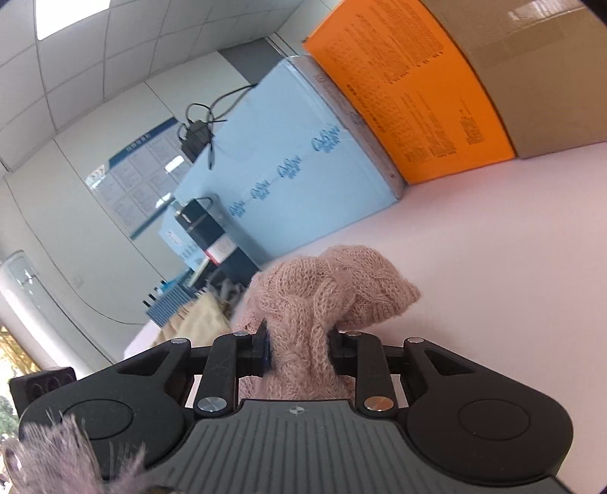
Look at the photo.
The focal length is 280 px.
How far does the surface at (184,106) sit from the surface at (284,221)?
3076 millimetres

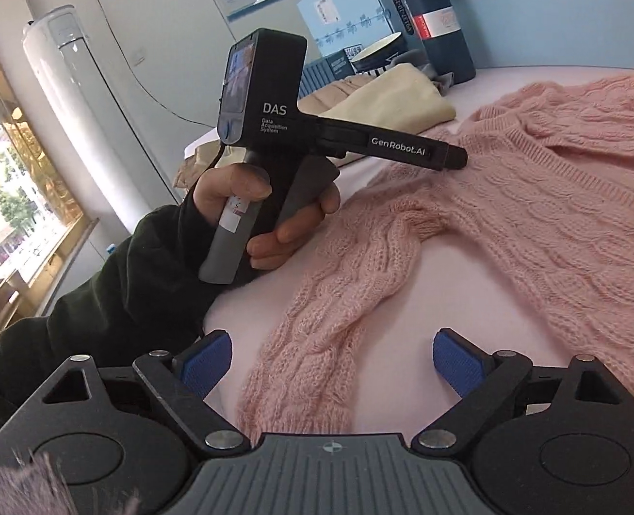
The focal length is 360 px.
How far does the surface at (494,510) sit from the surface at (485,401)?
30 millimetres

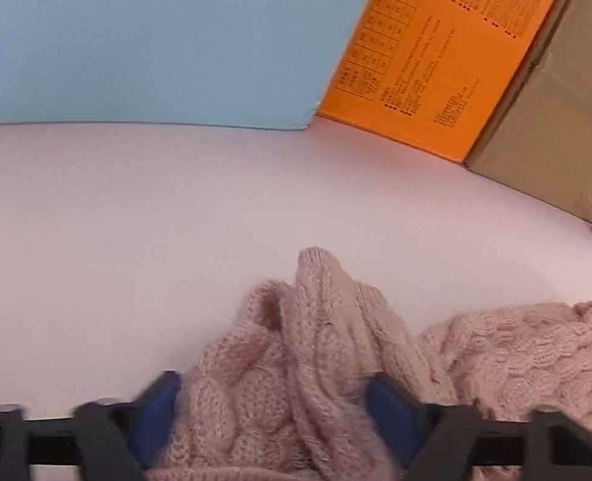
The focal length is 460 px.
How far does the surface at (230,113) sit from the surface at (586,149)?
426 millimetres

